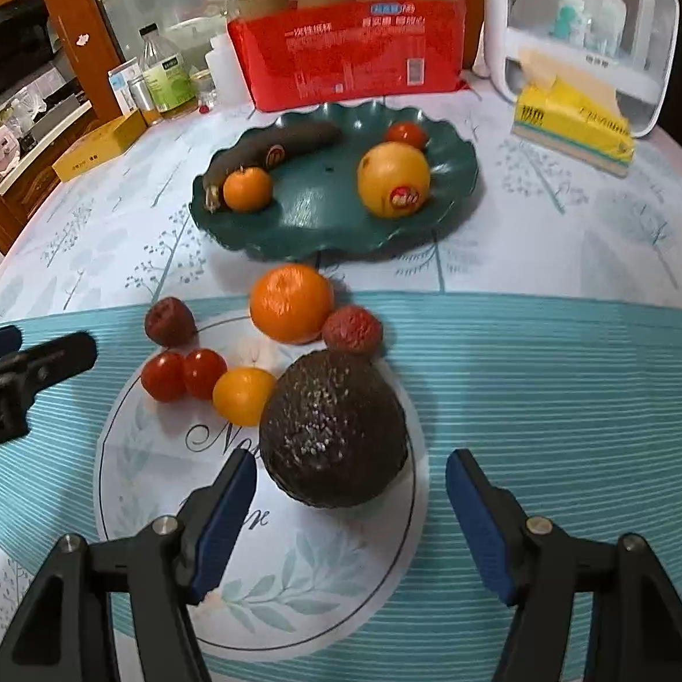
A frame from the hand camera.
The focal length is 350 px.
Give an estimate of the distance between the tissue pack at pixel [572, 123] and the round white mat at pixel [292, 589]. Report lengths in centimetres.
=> 43.8 centimetres
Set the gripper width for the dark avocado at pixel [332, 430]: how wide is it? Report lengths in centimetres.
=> 5.7 centimetres
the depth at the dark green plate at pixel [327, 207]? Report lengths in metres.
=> 0.249 metres
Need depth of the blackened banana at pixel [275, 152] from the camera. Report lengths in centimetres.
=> 27.2 centimetres
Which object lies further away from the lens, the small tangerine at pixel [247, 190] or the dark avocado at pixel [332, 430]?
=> the small tangerine
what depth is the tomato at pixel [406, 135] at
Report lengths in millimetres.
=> 255 millimetres
